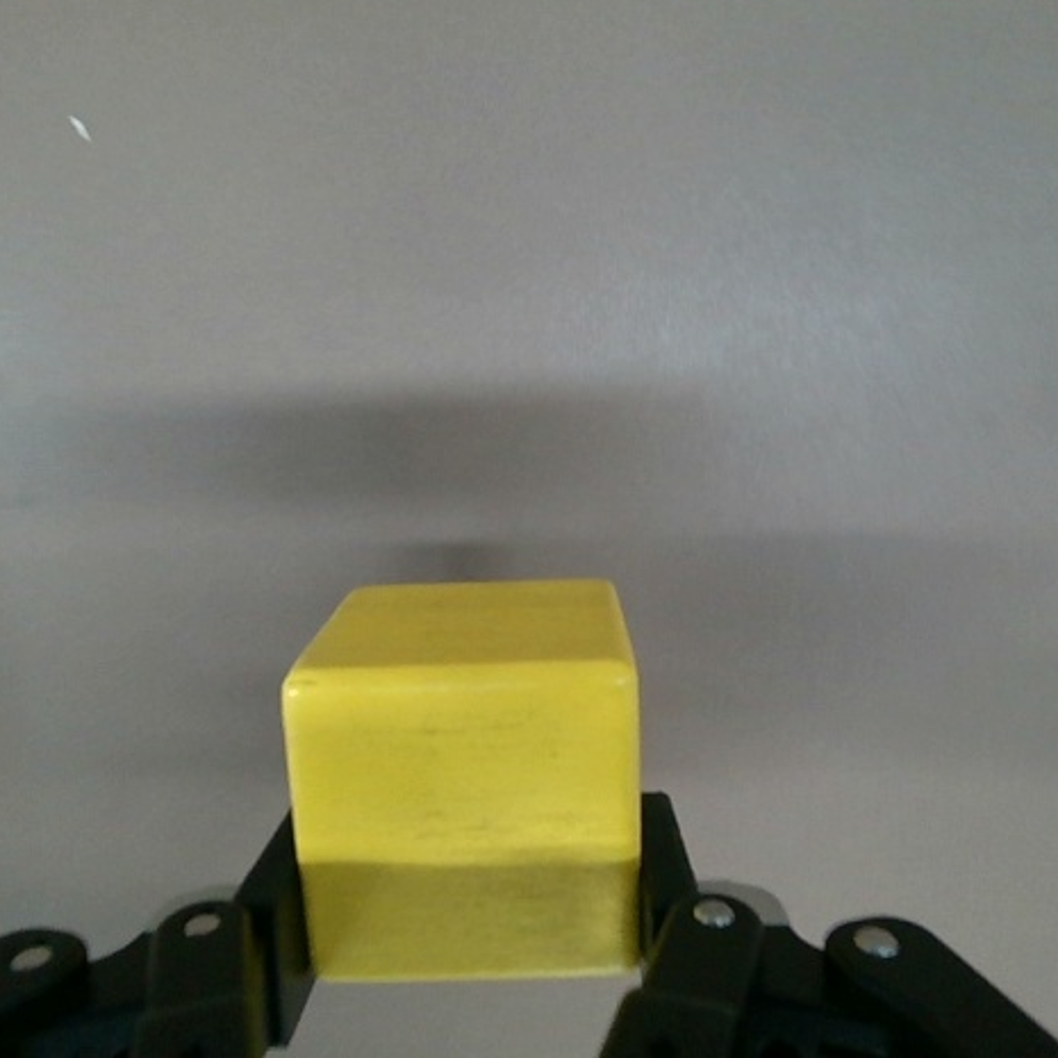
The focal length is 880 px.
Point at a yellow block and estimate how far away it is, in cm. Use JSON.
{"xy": [460, 715], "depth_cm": 11.9}
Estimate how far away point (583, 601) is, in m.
0.150
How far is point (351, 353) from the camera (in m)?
0.248
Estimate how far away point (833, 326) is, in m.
0.237
